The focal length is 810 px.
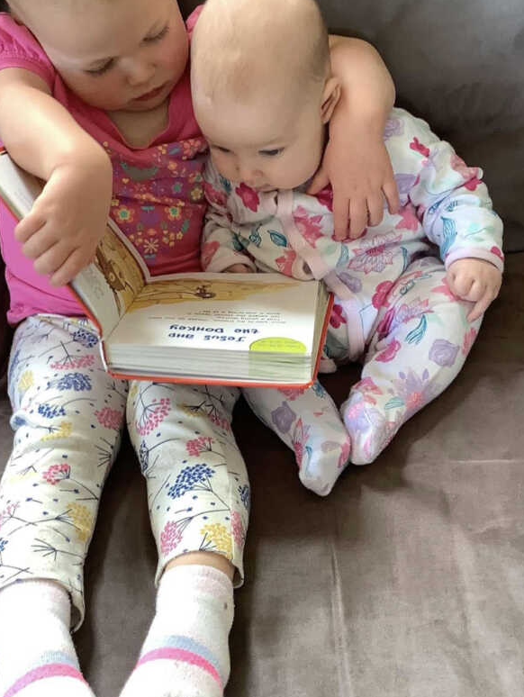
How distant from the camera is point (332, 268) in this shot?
100 centimetres

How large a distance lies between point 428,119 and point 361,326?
29 centimetres

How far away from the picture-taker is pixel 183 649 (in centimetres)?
69

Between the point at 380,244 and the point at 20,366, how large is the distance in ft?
1.53

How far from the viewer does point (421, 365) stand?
907 mm

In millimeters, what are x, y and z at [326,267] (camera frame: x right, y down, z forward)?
(80, -101, 995)

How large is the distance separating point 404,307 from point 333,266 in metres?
0.10

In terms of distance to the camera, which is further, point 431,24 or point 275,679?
point 431,24

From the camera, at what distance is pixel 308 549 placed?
0.81 meters

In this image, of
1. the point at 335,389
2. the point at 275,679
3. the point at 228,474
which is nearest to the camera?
the point at 275,679

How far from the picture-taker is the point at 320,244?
3.25 feet

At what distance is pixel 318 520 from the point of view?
83cm

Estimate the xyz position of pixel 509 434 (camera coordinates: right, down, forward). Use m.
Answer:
(0.27, 0.09, 0.87)

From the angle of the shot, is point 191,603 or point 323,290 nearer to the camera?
point 191,603

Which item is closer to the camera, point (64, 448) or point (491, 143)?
point (64, 448)

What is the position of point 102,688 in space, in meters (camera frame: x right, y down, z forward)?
(-0.14, 0.30, 0.72)

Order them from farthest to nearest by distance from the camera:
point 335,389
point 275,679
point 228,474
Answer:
point 335,389 → point 228,474 → point 275,679

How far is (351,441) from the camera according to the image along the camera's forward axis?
2.83 feet

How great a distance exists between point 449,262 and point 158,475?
0.42m

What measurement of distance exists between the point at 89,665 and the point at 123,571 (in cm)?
10

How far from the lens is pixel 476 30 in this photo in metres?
0.97

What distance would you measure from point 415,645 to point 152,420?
0.36m

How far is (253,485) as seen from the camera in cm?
89
